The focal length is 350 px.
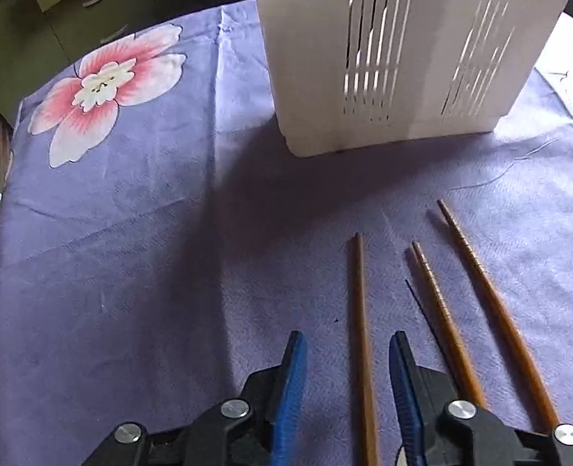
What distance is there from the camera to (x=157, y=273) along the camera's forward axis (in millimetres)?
170

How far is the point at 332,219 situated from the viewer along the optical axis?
171 millimetres

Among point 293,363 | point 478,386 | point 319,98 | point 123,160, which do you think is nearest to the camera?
point 293,363

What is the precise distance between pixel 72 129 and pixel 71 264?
12.2 centimetres

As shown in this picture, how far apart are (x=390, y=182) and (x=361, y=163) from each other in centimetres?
1.9

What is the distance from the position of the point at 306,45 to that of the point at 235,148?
0.284 feet

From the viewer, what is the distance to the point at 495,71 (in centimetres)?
13.9

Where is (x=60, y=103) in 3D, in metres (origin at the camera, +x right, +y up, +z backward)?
(-0.210, 0.118, -0.260)

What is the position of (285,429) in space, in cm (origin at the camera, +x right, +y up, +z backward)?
(-0.2, -4.7, -7.6)

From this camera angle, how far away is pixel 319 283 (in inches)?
6.21

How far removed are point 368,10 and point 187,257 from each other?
13.6 centimetres

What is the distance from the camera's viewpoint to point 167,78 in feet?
0.795

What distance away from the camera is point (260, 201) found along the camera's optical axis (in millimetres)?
180

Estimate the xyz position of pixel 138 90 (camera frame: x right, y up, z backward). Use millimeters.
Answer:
(-118, 109, -242)

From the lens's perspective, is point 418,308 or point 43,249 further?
point 43,249

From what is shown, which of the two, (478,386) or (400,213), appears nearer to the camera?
(478,386)

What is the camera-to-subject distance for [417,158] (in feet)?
0.598

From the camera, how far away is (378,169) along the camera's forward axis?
18.1 centimetres

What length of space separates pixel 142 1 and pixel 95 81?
146.7cm

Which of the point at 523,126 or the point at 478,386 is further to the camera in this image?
the point at 523,126

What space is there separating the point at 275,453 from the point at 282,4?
133mm

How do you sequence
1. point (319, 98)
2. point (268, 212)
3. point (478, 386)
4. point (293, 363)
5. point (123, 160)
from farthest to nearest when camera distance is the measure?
1. point (123, 160)
2. point (268, 212)
3. point (319, 98)
4. point (478, 386)
5. point (293, 363)

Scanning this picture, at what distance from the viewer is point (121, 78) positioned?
25.6 centimetres
